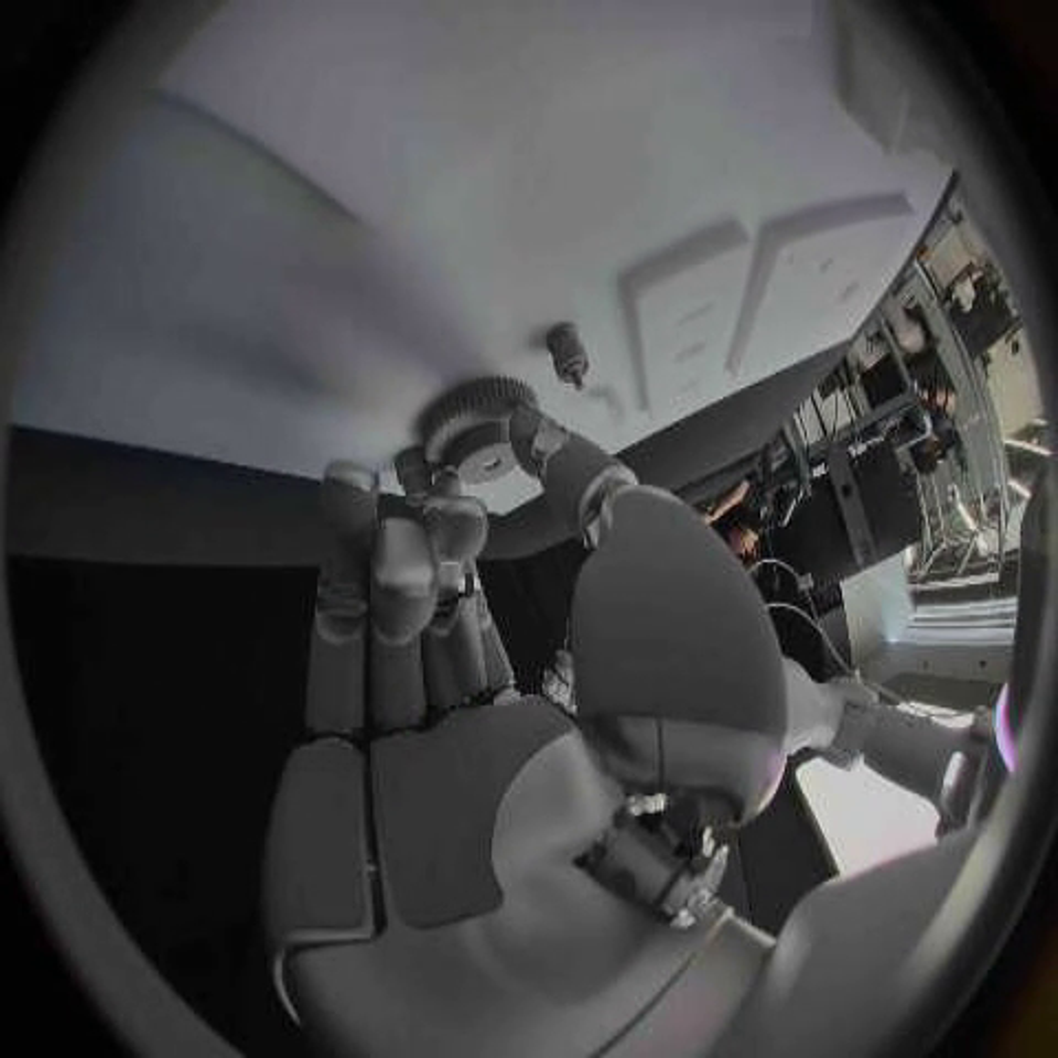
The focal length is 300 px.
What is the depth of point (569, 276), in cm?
8.4
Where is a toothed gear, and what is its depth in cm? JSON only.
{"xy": [463, 408], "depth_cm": 11.8}
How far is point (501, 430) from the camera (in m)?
0.130
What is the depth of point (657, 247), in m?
0.078
